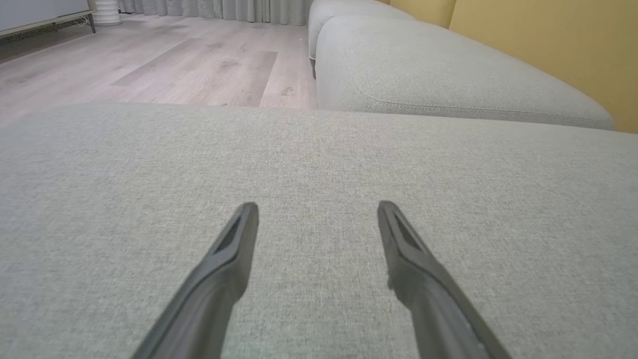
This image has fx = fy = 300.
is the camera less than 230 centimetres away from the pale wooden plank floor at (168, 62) Yes
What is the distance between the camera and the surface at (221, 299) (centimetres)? About 7.2 centimetres.
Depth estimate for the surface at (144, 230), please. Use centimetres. I'd say 17.7 centimetres.
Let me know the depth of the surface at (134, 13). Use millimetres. I'd estimate 3062 millimetres.
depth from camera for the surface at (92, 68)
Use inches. Depth: 61.2 inches.
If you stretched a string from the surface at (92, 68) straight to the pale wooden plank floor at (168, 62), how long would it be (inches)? Close to 15.0 inches.
